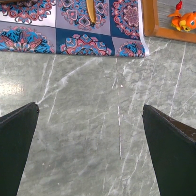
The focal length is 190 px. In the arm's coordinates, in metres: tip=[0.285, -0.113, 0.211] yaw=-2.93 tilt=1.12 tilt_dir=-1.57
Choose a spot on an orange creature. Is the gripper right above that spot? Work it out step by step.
Orange creature: at (188, 18)
Spot straight below the gripper: (50, 115)
Error right in the picture ≈ 0.258 m
Error up in the picture ≈ 0.205 m
Picture right, in the arm's axes = (cos(yaw), sin(yaw)) = (cos(-2.93), sin(-2.93)) = (-0.978, -0.210)
Picture up, in the arm's axes = (-sin(yaw), cos(yaw)) = (0.210, -0.978)
Move = error right × picture right + error up × picture up = 0.258 × (-0.978, -0.210) + 0.205 × (0.210, -0.978) = (-0.209, -0.255) m
Goal = tip + move = (0.285, -0.113) + (-0.209, -0.255) = (0.076, -0.368) m
Distance to move = √((-0.209)² + (-0.255)²) = 0.330 m
Lined up (within 0.02 m)? 0.330 ≥ 0.02, so no
